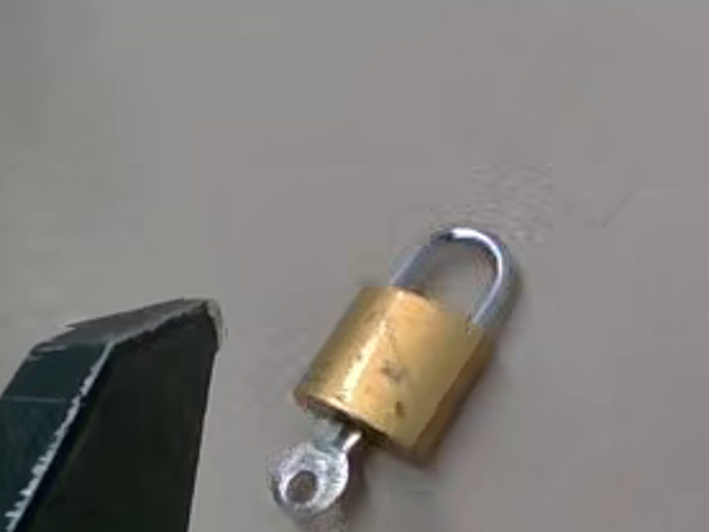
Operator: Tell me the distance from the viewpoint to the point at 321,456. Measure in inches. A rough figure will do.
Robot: About 7 inches.
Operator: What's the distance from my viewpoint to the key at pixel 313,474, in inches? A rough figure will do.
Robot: About 7 inches.
